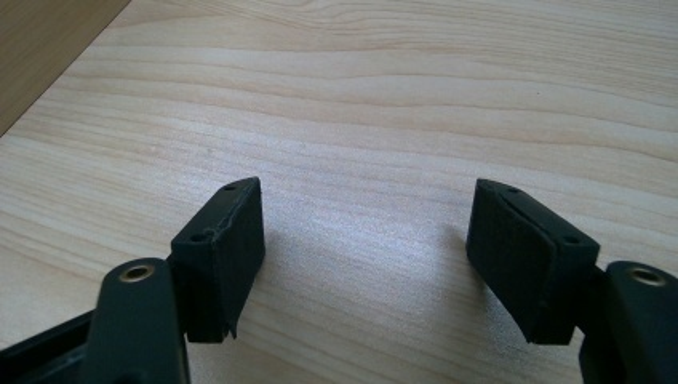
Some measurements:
What is the depth separation between pixel (531, 292) and pixel (443, 116), the farther of the two in centimetres? Reply in plain English. Answer: Pixel (443, 116) sits 6.4 cm further back.
Can you tell how far pixel (135, 213) is from the camera in centimetres? Reply in plain English. Answer: It's roughly 11.1 cm from the lens.
Is pixel (594, 204) nearer than 5 cm to the camera or not? True or false? Answer: false
what is distance of pixel (191, 215) to the camera
I need it in centimetres. Reply in plain English. Answer: Roughly 11.1 cm.
the depth at pixel (317, 82) in centimetres? Reply in plain English. Answer: Somewhere near 13.9 cm.
